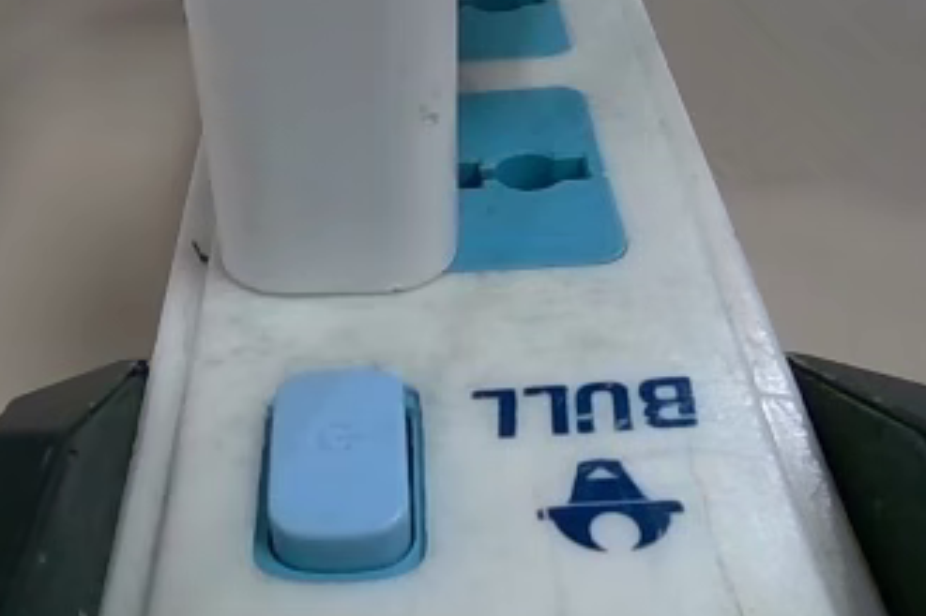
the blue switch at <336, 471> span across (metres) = 0.012
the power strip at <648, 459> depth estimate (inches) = 3.4
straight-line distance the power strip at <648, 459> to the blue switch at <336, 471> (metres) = 0.025
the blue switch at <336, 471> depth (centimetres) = 8.4
